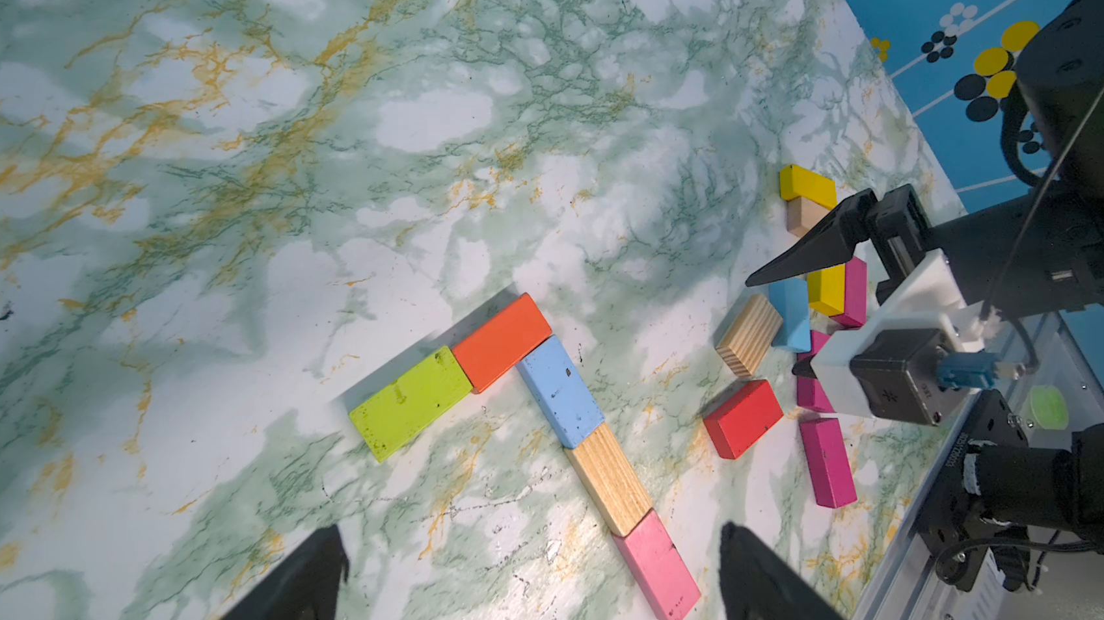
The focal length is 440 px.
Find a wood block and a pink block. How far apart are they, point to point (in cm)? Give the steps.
Wood block: pixel (604, 469), depth ≈ 27.0 cm
Pink block: pixel (647, 548), depth ≈ 26.9 cm
Gap in the image plane ≈ 5.2 cm
Depth gap = 27.0 − 26.9 = 0.1 cm
Straight-line distance = √(gap in the image plane² + depth gap²) = √(5.2² + 0.1²) = 5.2 cm
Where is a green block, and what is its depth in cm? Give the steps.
Position in the image: (391, 418)
Edge pixels: (396, 380), (428, 425)
Size in pixels = √((428 − 396)² + (425 − 380)²) = 55 px
Physical size ≈ 2.8 cm
Distance from the camera = focal length × physical size / size in pixels = 440 × 2.8 / 55 = 22.4 cm
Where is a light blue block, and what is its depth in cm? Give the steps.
Position in the image: (548, 369)
Edge pixels: (535, 349), (587, 436)
Size in pixels = √((587 − 535)² + (436 − 349)²) = 101 px
Physical size ≈ 5.9 cm
Distance from the camera = focal length × physical size / size in pixels = 440 × 5.9 / 101 = 25.7 cm
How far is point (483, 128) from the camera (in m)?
0.30
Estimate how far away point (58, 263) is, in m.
0.20
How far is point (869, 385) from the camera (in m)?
0.20
